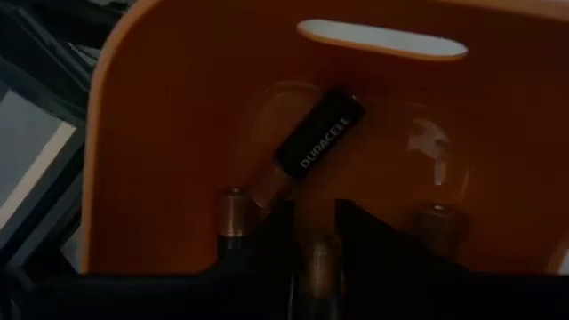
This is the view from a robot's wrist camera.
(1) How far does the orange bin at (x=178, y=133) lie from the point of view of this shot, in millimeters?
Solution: 94mm
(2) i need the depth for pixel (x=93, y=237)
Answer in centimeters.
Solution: 7.3cm
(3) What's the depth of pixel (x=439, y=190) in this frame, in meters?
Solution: 0.106m
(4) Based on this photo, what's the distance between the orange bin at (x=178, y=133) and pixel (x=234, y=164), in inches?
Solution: 1.1in
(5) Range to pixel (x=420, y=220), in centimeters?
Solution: 10.3cm
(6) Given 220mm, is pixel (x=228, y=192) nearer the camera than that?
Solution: yep
